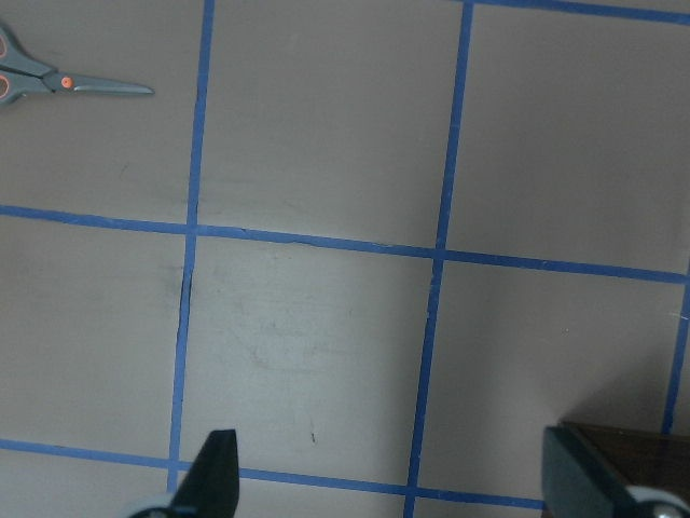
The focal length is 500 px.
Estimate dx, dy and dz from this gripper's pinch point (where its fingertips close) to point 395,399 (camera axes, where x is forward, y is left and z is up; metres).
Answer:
(0.331, -0.033, -0.081)

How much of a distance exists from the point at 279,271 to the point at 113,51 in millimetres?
261

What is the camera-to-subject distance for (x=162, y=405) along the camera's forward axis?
1.637 feet

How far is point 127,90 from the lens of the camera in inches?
18.50

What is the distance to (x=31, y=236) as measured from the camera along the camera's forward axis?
488 mm

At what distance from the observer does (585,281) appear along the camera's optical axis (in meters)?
0.48

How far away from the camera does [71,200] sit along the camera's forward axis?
48.4 cm

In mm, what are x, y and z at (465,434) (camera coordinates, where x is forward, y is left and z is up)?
(493, -114, -174)

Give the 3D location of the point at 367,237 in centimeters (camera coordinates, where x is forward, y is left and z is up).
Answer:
(47.9, -1.7, 1.9)

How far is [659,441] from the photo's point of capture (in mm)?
475

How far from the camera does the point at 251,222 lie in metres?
0.48

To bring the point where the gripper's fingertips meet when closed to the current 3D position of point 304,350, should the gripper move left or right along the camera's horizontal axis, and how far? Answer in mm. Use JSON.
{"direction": "left", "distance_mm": 56}

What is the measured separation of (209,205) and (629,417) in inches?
18.02

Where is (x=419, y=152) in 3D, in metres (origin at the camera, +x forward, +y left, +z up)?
(0.471, -0.066, 0.100)

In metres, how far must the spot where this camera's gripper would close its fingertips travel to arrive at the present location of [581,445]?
0.06

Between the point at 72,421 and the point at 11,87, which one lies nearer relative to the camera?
the point at 11,87

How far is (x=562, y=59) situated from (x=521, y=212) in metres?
0.14

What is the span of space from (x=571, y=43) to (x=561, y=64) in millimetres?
21

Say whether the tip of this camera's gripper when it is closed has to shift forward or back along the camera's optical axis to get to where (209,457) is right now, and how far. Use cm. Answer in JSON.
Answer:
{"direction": "back", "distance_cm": 3.3}

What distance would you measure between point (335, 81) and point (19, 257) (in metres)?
0.35

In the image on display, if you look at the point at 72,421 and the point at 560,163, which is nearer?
the point at 560,163

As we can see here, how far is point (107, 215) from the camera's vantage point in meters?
0.48

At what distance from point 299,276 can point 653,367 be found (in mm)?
355

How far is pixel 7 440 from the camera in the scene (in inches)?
19.94
